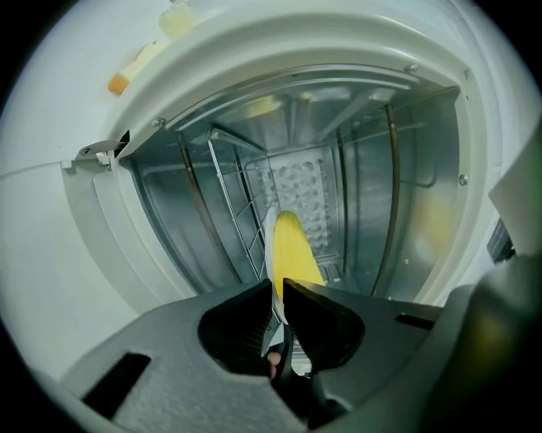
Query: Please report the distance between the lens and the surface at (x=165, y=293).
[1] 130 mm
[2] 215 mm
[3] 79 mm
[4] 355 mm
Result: [3]
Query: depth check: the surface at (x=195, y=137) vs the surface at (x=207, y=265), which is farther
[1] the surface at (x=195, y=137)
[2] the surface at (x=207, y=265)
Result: [2]
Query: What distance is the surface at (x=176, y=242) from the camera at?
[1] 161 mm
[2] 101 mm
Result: [2]
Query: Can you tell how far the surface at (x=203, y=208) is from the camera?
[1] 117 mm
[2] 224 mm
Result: [1]
